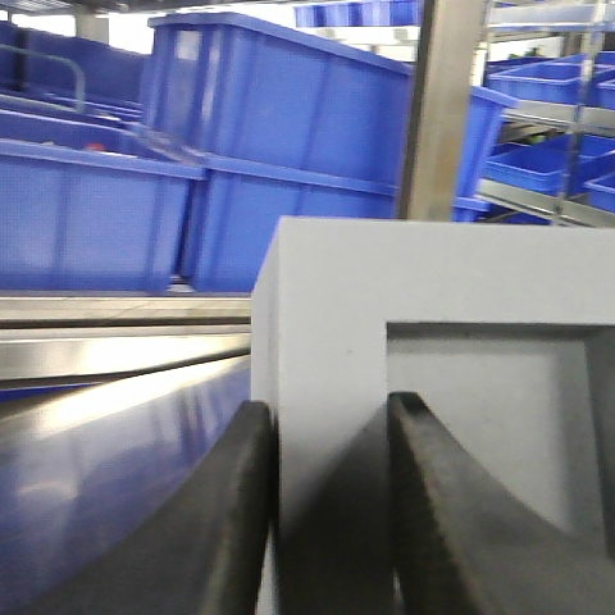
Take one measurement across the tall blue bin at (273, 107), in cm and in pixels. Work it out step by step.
Actual span ~ 15.6 cm
Endpoints: (264, 162), (287, 28)
Span in pixels = sqrt((287 - 264)**2 + (162 - 28)**2) = 136 px
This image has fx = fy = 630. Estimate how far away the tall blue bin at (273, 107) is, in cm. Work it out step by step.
Distance from the camera = focal length * actual span / span in pixels = 630 * 15.6 / 136 = 72.3 cm
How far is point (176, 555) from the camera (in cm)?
7.0
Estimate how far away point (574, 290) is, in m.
0.12
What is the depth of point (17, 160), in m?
0.63
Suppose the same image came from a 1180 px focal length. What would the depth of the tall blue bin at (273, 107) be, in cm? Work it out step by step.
Distance from the camera = focal length * actual span / span in pixels = 1180 * 15.6 / 136 = 135.4 cm
